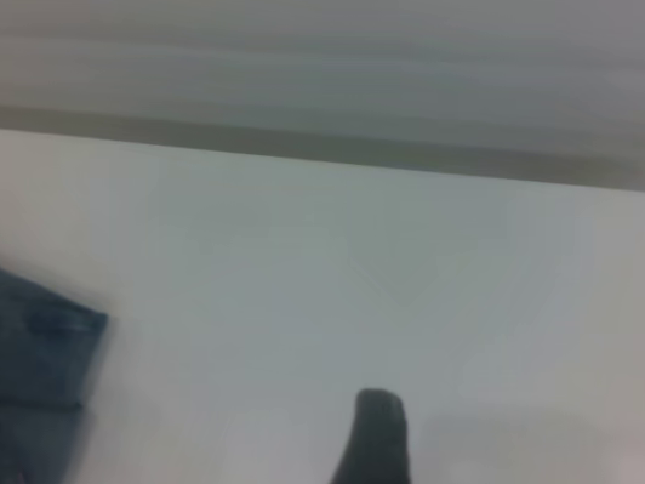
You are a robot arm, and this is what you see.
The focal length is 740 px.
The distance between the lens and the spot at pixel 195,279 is 0.557 m.
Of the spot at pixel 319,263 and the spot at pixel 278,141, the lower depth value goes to the spot at pixel 319,263.
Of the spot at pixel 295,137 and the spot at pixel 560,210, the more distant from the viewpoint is the spot at pixel 295,137.
